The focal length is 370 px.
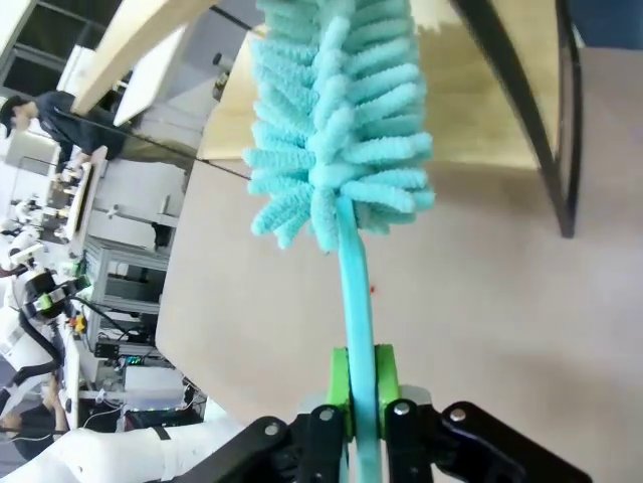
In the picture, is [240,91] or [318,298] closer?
[240,91]

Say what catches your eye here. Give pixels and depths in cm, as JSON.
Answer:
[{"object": "duster", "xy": [337, 121], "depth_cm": 11.8}]

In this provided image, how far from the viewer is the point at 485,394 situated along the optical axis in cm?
29.7

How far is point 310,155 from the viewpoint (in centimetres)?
12.9

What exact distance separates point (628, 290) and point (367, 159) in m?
0.272

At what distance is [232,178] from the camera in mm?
642

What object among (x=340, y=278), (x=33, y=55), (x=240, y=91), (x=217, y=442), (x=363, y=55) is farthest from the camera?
(x=33, y=55)

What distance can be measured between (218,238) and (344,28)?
0.554 meters

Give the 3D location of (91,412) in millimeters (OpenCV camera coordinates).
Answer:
(-1241, 893, 1634)

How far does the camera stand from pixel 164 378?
6.238 ft

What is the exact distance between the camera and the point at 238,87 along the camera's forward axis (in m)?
0.359

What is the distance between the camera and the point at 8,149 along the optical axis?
10.759 ft

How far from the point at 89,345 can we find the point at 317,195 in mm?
1908

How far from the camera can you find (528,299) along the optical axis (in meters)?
0.287

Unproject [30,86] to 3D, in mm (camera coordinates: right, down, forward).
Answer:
(-3741, -2180, 3372)

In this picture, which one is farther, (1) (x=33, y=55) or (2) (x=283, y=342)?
(1) (x=33, y=55)

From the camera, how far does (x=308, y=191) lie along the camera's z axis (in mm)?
131

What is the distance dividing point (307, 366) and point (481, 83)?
378 mm
